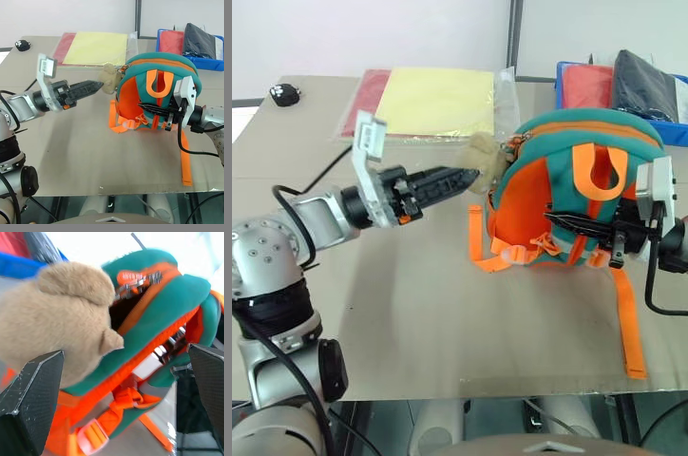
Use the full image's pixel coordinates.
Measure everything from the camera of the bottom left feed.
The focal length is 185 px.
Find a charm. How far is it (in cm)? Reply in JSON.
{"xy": [49, 320], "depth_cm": 10.5}
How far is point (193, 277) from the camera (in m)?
0.16
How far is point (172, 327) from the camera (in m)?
0.15
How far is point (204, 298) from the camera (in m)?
0.16
